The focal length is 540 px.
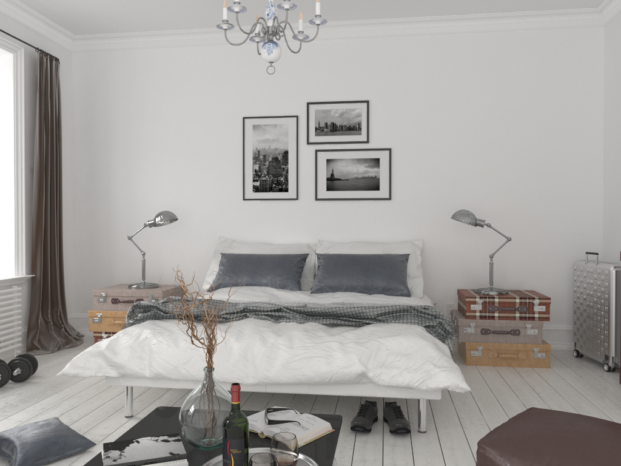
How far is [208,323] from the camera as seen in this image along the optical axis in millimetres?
1899

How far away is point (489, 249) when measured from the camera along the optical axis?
495 centimetres

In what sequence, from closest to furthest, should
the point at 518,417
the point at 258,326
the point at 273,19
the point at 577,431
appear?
the point at 577,431 → the point at 518,417 → the point at 273,19 → the point at 258,326

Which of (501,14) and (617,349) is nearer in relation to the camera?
(617,349)

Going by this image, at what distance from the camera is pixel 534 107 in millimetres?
4879

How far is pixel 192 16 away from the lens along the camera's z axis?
4.90 metres

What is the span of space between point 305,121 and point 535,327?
8.96ft

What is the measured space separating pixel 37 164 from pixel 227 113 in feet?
5.83

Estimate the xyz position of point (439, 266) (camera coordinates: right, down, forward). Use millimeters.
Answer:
(1200, 308, 5009)

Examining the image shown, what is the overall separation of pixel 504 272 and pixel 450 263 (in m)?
0.49

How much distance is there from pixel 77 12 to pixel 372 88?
276 cm

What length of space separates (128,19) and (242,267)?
2.55 metres

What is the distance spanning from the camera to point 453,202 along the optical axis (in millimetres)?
4987

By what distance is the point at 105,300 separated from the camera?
4710 millimetres

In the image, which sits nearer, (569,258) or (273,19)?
(273,19)

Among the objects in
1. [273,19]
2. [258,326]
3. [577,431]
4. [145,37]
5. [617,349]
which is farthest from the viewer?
[145,37]

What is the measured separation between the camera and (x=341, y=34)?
5.09m

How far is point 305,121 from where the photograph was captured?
5171mm

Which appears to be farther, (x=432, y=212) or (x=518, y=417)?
(x=432, y=212)

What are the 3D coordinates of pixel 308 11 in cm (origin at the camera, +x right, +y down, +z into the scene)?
(-1, -197, 480)

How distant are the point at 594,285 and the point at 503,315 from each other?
2.51ft

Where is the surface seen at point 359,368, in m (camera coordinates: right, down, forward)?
(0.25, 0.69, 2.74)

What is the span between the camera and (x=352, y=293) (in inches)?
174
